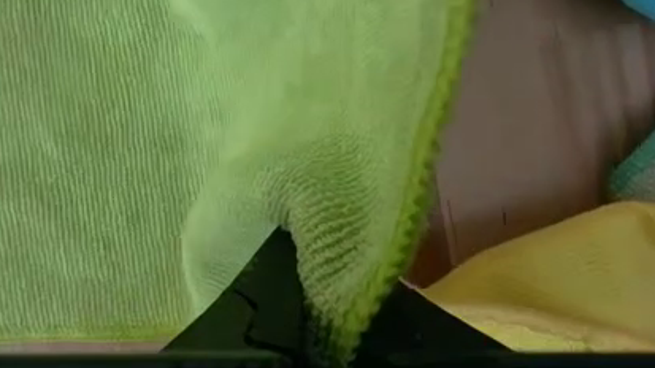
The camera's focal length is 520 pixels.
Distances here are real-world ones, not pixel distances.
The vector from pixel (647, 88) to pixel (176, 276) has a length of 19.1 centimetres.
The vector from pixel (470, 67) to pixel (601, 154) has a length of 6.1 centimetres.
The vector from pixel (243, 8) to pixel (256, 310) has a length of 13.7 centimetres.
